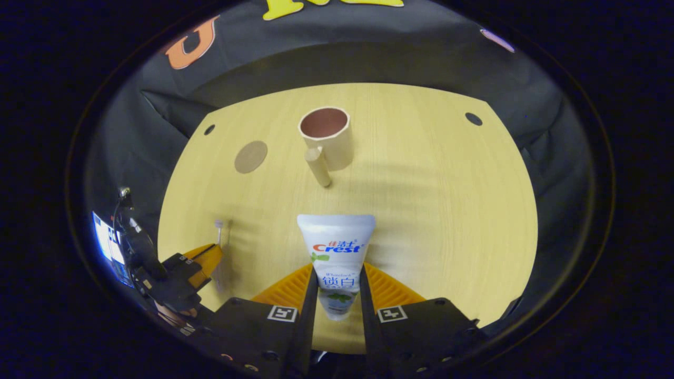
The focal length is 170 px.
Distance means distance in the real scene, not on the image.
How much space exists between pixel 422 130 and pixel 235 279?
0.500 meters

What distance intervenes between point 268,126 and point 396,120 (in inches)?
12.43

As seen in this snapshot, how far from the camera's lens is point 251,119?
422 millimetres

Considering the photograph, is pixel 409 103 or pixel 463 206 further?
pixel 409 103

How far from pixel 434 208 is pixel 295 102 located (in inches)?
18.43

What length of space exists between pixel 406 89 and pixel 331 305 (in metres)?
0.583

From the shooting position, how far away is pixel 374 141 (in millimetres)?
302

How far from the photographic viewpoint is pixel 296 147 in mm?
336

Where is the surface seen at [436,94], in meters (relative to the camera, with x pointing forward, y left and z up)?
(0.345, -0.308, 0.377)

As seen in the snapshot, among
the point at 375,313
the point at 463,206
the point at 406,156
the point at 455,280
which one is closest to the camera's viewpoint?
the point at 375,313

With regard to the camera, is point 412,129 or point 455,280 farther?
point 412,129

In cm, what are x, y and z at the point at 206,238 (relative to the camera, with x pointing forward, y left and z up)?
(30.1, 27.9, -8.3)

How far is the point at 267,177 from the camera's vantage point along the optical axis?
321mm

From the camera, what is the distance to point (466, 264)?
0.637 ft

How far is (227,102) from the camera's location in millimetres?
502

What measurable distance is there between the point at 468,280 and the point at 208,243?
19.52 inches

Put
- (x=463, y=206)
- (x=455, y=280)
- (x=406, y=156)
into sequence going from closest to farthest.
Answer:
(x=455, y=280)
(x=463, y=206)
(x=406, y=156)

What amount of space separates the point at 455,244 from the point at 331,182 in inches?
9.11

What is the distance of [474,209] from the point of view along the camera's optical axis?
8.68 inches

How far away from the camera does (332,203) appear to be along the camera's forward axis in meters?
0.273

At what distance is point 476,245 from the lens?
7.87 inches

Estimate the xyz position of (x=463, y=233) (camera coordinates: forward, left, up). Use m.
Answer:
(0.212, -0.203, -0.050)

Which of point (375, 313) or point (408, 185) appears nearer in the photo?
point (375, 313)
